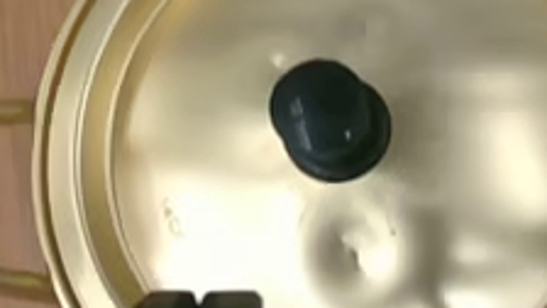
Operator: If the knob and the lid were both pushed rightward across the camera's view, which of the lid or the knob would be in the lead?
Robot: The lid
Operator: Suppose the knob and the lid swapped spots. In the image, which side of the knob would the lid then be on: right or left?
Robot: Left
